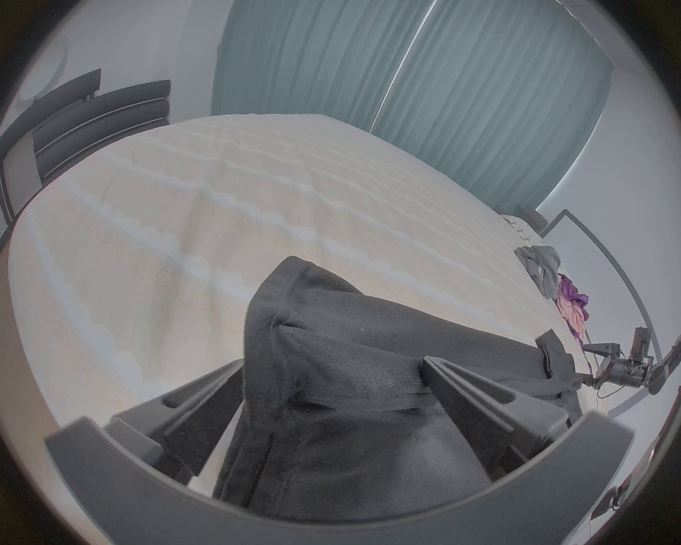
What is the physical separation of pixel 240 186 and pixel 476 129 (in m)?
1.711

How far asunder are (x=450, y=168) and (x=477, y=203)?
64.0 cm

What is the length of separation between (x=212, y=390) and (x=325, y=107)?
1.706 m

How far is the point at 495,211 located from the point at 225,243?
6.809 feet

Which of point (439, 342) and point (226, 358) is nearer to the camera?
point (226, 358)

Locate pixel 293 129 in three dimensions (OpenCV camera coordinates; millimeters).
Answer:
(-128, -401, 426)

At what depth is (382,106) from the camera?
3.427ft

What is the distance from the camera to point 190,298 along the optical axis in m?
0.089

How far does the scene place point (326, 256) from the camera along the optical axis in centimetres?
15.5

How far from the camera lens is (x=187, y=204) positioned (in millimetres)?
129

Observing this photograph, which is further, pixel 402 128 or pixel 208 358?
pixel 402 128

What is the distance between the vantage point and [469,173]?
121.9 cm

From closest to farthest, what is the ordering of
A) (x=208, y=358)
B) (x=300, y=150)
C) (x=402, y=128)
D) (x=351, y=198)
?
1. (x=208, y=358)
2. (x=351, y=198)
3. (x=300, y=150)
4. (x=402, y=128)

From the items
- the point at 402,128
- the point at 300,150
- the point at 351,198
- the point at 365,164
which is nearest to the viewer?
the point at 351,198

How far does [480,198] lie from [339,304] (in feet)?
6.180

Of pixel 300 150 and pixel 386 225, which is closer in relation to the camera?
pixel 386 225

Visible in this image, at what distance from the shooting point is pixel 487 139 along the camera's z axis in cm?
98.1

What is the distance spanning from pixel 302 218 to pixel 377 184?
214 millimetres

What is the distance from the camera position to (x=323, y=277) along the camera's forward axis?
12.5cm

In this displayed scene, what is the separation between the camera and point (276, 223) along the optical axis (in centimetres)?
15.6

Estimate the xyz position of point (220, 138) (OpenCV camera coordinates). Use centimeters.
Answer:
(-20.9, -23.4, 24.1)

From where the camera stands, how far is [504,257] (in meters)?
0.397

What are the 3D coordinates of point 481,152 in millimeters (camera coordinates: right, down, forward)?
(1120, -955, 1068)
